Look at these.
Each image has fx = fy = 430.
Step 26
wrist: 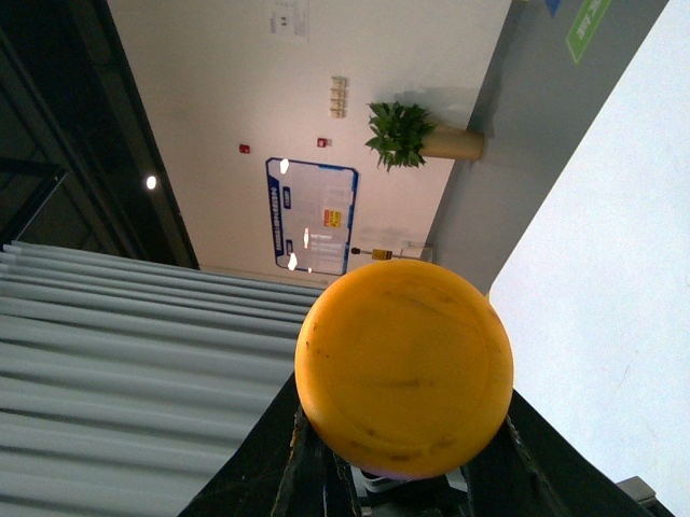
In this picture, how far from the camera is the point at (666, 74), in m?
0.401 metres.
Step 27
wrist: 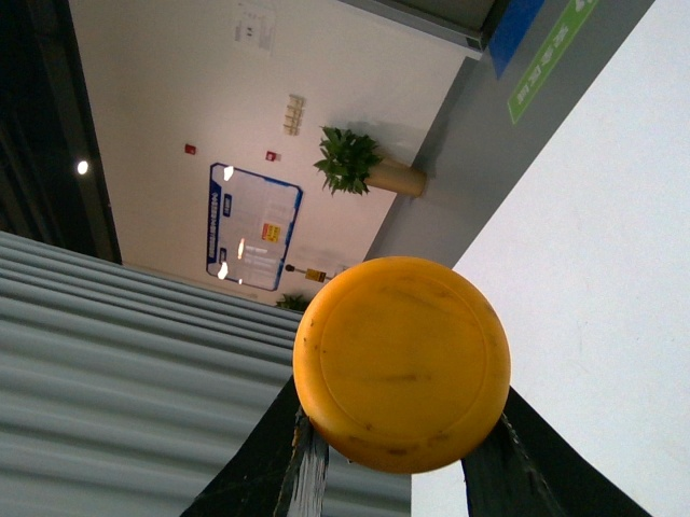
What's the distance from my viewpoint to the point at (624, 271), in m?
0.369 metres.
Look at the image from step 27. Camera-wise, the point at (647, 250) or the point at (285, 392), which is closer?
The point at (285, 392).
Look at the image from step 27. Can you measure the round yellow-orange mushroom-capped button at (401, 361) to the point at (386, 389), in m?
0.005 metres.
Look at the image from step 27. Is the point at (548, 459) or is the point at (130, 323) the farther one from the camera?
The point at (130, 323).
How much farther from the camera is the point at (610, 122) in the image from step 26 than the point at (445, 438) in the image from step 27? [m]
0.417 metres.
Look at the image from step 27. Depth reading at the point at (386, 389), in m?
0.071 metres.
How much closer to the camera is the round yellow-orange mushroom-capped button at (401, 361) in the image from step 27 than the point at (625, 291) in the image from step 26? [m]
0.350 metres.
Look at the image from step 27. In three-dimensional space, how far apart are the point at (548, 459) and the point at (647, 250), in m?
0.361 metres.
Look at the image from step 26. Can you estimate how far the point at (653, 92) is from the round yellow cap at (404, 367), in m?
0.488 metres.
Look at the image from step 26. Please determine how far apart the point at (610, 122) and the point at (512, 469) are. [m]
0.539 metres.
